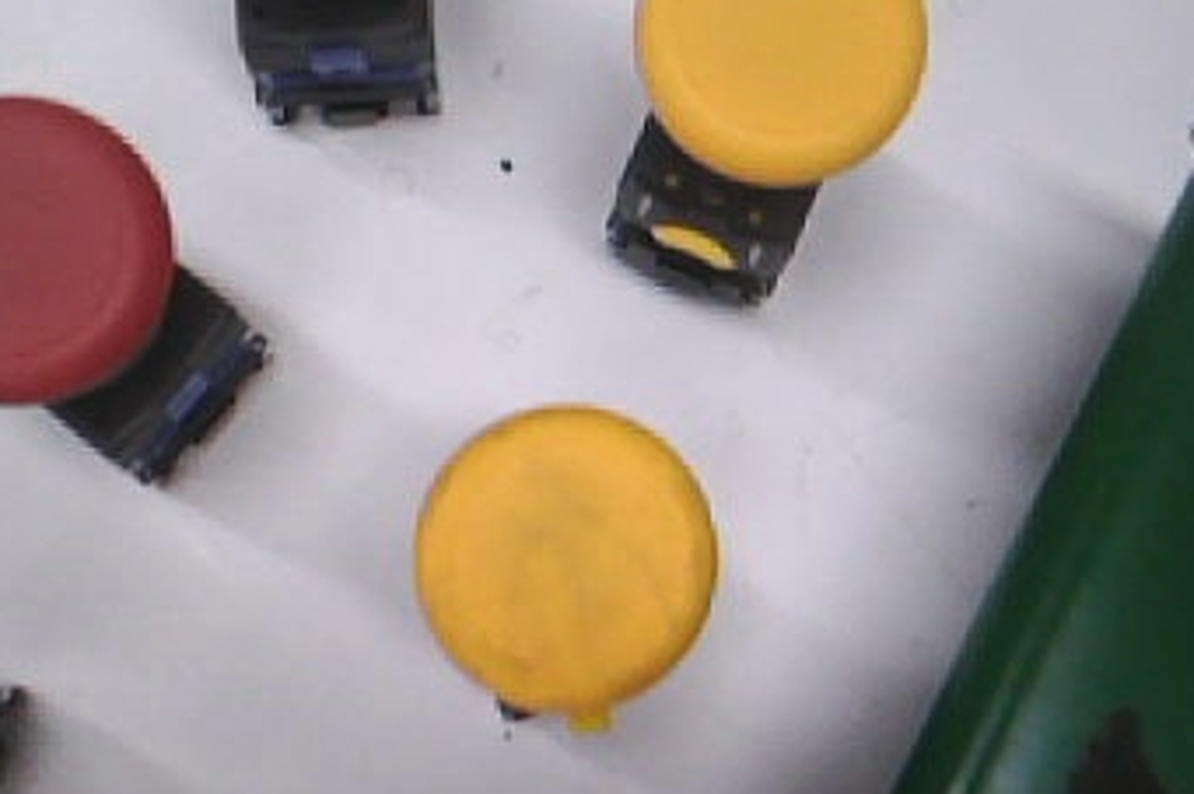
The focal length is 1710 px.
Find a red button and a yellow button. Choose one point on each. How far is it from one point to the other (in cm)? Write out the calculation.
Red button: pixel (12, 229), depth ≈ 21.2 cm
Yellow button: pixel (782, 12), depth ≈ 22.2 cm
Offset across the image ≈ 10.0 cm
Depth offset = 22.2 - 21.2 = 1.0 cm
Total distance = √(offset across the image² + depth offset²) = √(10.0² + 1.0²) = 10.0 cm
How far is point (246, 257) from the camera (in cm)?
29.0
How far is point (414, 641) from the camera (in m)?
0.285
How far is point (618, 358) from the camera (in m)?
0.293
